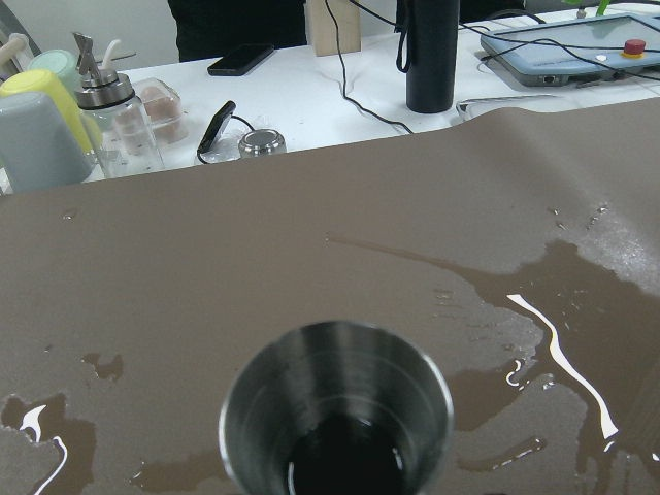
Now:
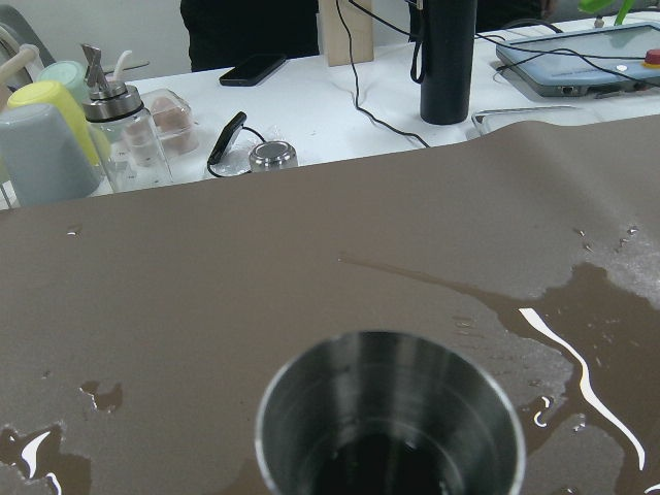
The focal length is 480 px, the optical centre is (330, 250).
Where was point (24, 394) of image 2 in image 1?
[27, 366]
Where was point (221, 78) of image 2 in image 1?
[209, 68]
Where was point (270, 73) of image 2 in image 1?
[258, 63]
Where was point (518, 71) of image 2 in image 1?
[501, 61]
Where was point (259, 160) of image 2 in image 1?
[248, 148]
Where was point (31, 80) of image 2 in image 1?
[19, 71]
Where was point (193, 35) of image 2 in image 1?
[181, 25]
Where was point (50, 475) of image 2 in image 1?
[56, 438]
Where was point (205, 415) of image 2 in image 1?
[202, 381]
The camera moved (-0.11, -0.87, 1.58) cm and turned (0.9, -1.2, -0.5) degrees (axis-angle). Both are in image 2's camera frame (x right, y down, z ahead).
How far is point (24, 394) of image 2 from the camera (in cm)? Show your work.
Same point in image 1: (27, 366)
Lens distortion: small
With the camera's turn undone = (27, 366) rotated by (-0.9, 1.2, 0.5) degrees = (39, 370)
Parallax in y = 370 − 394 = -24 px
Pixels from centre = 370 − 250 = 120 px
Depth = (focal length × move down − pixels from centre × move ahead) / parallax = (480 × (-0.87) − 120 × 1.58) / (-24) = (-417.6 − 189.6) / (-24) = -607.2 / (-24) = 25.3 cm
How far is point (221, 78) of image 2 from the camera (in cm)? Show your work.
Same point in image 1: (209, 68)
Lens distortion: small
With the camera's turn undone = (209, 68) rotated by (-0.9, 1.2, 0.5) degrees = (222, 76)
Parallax in y = 76 − 78 = -2 px, too small to triangulate
Estimated depth ≈ 92.8 cm
